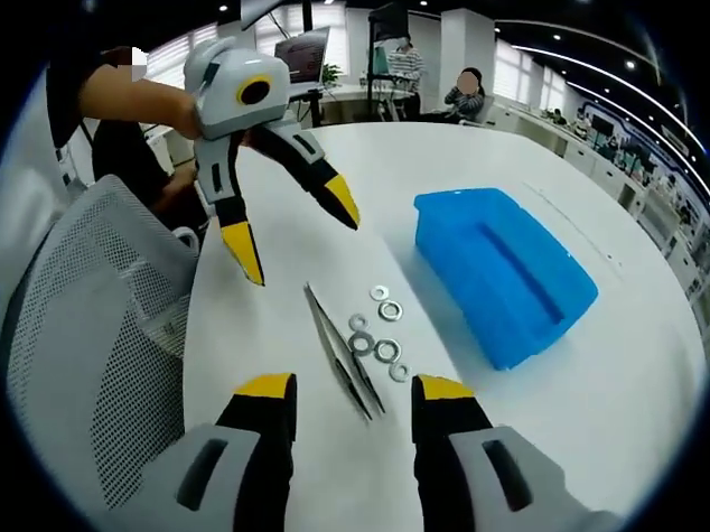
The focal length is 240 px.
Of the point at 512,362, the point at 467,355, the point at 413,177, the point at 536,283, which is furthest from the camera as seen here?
the point at 413,177

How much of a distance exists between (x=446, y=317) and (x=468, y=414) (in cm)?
12.3

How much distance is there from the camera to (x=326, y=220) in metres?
0.274

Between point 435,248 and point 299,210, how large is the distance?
0.176 meters

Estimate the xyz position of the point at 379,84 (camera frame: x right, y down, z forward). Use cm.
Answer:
(20.7, -159.3, 161.8)

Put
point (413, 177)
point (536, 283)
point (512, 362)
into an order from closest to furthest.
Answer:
point (512, 362), point (536, 283), point (413, 177)

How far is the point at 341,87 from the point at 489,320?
2.923 meters

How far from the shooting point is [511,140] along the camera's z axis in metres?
0.654

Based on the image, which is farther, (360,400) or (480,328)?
(480,328)

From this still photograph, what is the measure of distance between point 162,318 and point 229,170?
165 mm

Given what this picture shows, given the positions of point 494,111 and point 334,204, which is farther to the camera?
point 494,111

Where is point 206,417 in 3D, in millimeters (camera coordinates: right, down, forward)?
(-108, 109, 120)

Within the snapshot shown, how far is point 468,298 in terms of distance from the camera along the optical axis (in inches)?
6.61

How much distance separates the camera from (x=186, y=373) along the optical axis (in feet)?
0.463

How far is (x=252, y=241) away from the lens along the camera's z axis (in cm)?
15.7

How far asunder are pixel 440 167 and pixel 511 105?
5431 mm

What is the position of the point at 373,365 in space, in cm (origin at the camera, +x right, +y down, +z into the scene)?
(1.3, 7.0, 15.5)

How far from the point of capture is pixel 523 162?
0.473 metres

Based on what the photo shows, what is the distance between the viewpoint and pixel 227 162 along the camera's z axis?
0.504 ft

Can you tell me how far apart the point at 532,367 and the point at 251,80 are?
0.305 m

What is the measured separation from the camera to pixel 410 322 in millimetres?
179

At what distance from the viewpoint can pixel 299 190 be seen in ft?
1.078
